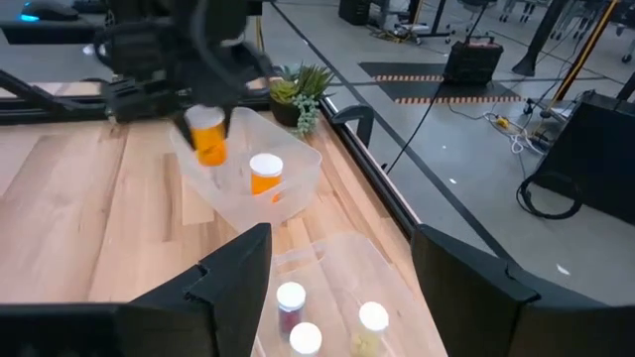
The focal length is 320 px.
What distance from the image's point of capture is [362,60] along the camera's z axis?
3577mm

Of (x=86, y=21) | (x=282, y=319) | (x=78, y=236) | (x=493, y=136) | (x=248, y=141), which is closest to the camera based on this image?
(x=282, y=319)

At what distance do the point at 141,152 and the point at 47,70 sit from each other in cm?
239.0

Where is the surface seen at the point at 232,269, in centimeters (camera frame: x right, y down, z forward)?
(-1.8, 2.0, 7.1)

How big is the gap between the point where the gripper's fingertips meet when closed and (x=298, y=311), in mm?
218

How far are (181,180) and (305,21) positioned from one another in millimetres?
4810

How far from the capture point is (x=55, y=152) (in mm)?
524

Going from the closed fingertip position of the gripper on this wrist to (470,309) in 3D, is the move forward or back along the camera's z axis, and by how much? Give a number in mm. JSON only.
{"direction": "back", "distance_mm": 35}

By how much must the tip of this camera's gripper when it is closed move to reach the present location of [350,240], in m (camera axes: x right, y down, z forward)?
(0.038, 0.063, 0.331)

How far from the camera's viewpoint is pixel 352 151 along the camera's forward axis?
603 millimetres

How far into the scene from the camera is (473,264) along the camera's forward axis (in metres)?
0.075

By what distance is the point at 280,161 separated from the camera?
1.441 feet

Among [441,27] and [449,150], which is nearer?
[449,150]

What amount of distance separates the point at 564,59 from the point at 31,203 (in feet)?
17.635

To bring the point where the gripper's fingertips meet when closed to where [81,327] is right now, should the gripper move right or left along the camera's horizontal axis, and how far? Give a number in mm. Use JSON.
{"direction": "left", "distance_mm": 36}

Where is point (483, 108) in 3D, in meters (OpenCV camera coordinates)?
(1.534, -0.654, 2.914)

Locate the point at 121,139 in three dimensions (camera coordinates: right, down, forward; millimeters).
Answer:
(-345, -73, 572)

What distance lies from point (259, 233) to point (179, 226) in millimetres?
377

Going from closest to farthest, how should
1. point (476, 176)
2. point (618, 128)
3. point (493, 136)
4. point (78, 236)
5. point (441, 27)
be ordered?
point (78, 236) → point (618, 128) → point (476, 176) → point (493, 136) → point (441, 27)

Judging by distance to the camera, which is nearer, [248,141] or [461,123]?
[248,141]

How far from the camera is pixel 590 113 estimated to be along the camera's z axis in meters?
1.701

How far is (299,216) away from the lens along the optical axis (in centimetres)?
46.8

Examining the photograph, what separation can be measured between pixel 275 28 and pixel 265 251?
15.315 ft

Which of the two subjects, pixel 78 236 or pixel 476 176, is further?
pixel 476 176

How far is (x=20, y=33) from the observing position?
83.0 centimetres

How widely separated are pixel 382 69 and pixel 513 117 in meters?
1.338

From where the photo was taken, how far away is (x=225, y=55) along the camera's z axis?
0.920ft
